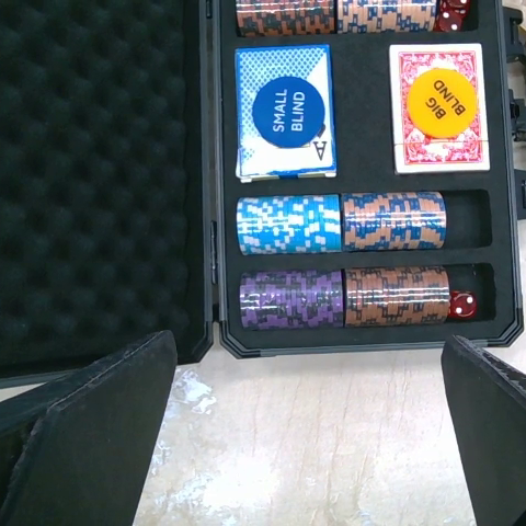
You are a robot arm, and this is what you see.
From this photo, how wide is the yellow disc located at (443, 95)? A rough figure will do. ~2 inches
Distance of the red die located at (462, 307) from the lens? A rough figure will do. ~13 inches
the blue disc located at (288, 110) how wide
A rough figure will do. ~2 inches
How much distance separates the camera from the yellow disc located at (443, 95)? A rough figure will do. ~13 inches
Length of the straight line joining the red die located at (462, 307) and the yellow disc located at (443, 95)? A rough figure will do. ~6 inches
